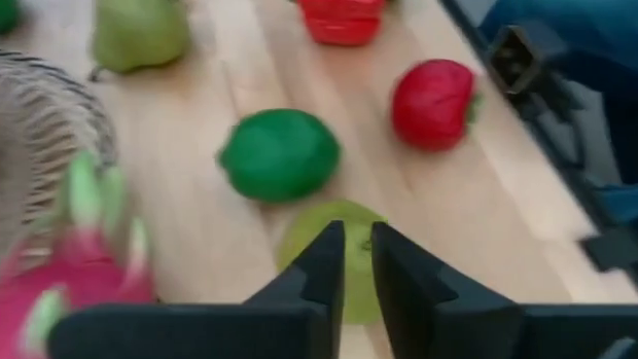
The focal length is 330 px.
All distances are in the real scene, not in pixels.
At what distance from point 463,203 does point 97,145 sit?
30.9 centimetres

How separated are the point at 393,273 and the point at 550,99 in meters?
0.26

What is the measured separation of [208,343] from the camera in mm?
36

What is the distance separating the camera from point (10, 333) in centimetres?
15.1

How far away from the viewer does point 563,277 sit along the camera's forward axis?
0.23m

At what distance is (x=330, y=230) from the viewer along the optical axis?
0.320ft

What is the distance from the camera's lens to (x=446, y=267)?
0.07 metres

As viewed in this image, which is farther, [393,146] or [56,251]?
[393,146]

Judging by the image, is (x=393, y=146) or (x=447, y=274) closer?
(x=447, y=274)

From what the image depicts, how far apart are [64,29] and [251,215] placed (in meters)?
0.31

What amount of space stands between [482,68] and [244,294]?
285mm

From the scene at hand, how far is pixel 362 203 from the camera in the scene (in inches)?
10.16

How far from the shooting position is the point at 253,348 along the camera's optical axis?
0.118 feet

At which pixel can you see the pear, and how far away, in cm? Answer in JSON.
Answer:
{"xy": [300, 236], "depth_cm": 18.9}

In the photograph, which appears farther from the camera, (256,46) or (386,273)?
(256,46)

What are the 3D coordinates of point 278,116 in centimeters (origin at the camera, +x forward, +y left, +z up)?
(23.1, 2.8, 4.3)

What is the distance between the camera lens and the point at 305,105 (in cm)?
30.0

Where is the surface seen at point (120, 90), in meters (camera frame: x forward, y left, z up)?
(0.319, 0.189, 0.085)
